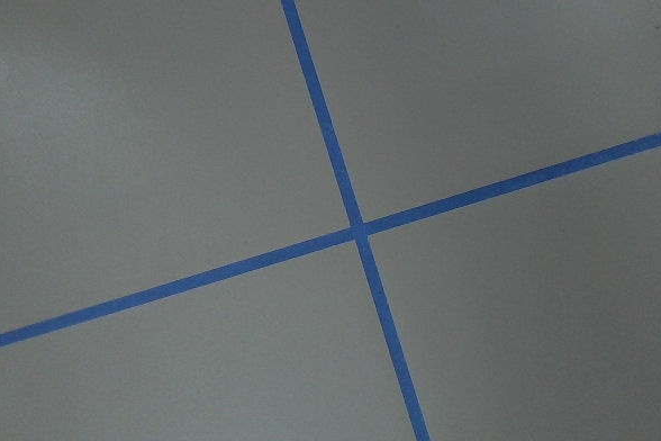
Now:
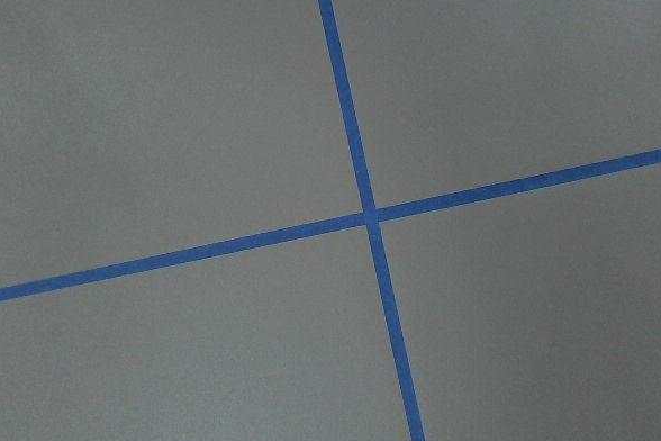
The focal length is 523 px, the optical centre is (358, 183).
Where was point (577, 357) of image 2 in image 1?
[571, 349]
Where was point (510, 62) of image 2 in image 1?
[483, 67]
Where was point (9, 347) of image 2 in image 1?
[12, 391]
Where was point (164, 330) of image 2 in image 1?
[165, 360]
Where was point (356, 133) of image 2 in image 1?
[337, 150]
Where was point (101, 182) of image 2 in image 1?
[88, 221]
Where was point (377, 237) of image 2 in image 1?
[367, 251]
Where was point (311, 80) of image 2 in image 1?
[288, 101]
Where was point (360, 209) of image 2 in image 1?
[347, 225]
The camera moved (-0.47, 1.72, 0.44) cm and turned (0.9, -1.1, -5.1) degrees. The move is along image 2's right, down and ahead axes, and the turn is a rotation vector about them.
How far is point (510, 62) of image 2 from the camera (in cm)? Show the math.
In image 1: (483, 67)
Lens distortion: small
With the camera's turn undone = (483, 67) rotated by (-0.9, 1.1, 5.1) degrees = (503, 87)
Disparity in y = 87 - 62 = 25 px
Pixels from centre = 87 - 183 = -96 px
Depth = (focal length * move down - pixels from centre * move ahead) / disparity = (523 * 1.72 - (-96) * 0.44) / 25 = (899.56 - (-42.24)) / 25 = 941.8 / 25 = 37.7 cm
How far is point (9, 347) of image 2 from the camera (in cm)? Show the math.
In image 1: (12, 391)
Lens distortion: small
With the camera's turn undone = (12, 391) rotated by (-0.9, 1.1, 5.1) degrees = (7, 367)
Disparity in y = 367 - 347 = 20 px
Pixels from centre = 367 - 183 = 184 px
Depth = (focal length * move down - pixels from centre * move ahead) / disparity = (523 * 1.72 - 184 * 0.44) / 20 = (899.56 - 80.96) / 20 = 818.6 / 20 = 40.9 cm
